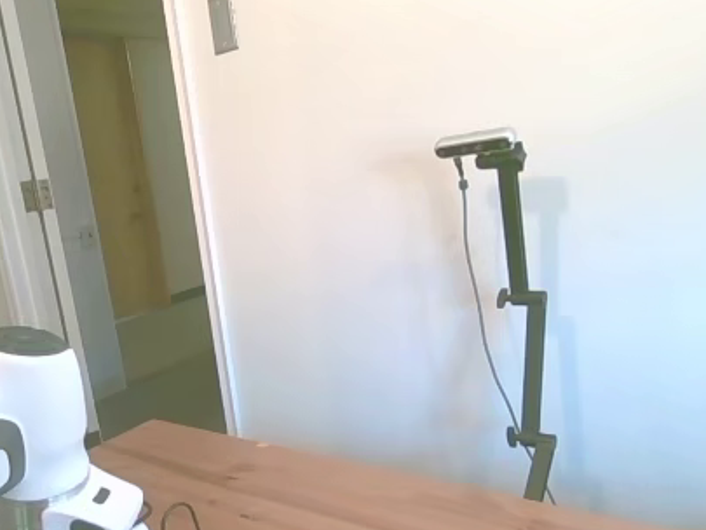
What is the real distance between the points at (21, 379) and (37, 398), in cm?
2.0
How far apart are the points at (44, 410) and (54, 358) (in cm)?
4.2
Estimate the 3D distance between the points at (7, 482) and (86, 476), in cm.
8.7
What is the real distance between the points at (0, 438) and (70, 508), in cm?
10.1
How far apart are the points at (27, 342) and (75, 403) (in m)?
0.066
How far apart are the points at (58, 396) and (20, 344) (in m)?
0.051
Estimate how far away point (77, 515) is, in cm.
58.2
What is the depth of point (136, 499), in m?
0.620
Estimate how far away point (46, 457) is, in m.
0.564
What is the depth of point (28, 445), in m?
0.549
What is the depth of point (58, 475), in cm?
57.7
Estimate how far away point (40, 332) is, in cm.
57.3
